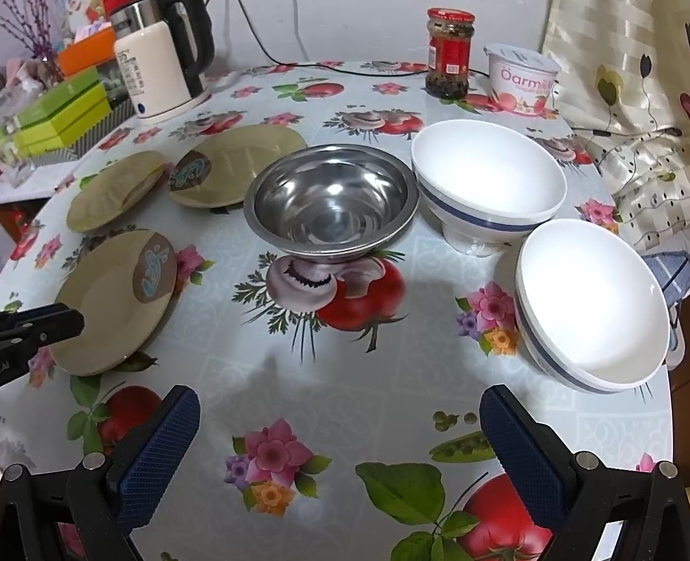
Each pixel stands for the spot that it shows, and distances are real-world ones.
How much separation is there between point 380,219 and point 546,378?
17.1 cm

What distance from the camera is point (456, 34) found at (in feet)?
1.119

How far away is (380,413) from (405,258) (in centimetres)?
11.7

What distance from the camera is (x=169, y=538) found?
5.38 inches

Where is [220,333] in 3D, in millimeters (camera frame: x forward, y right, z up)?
(222, -87, -37)

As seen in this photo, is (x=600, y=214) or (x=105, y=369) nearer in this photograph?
(x=105, y=369)

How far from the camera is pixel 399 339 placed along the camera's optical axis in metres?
0.210

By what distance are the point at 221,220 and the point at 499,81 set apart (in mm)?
413

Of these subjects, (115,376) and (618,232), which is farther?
(618,232)

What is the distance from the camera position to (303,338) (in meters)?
0.216

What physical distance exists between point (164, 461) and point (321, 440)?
0.115m

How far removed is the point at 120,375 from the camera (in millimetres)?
205

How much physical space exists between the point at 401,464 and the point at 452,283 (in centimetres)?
12.8

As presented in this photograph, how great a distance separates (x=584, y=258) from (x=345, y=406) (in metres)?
0.181

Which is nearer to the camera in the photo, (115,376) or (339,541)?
(339,541)

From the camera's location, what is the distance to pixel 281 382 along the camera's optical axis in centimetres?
19.9

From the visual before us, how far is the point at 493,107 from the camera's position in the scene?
41.4 cm

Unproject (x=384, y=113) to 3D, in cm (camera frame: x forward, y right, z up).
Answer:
(40.0, 5.2, 21.8)

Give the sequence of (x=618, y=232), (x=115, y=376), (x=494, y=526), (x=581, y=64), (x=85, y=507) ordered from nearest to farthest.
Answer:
(x=85, y=507)
(x=494, y=526)
(x=115, y=376)
(x=618, y=232)
(x=581, y=64)

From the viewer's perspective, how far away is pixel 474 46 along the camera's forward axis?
542 mm

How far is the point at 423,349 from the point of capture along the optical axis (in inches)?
8.03

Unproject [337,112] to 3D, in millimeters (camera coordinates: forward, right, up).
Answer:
(409, -9, 224)

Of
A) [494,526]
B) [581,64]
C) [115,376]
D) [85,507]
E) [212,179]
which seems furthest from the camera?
[581,64]
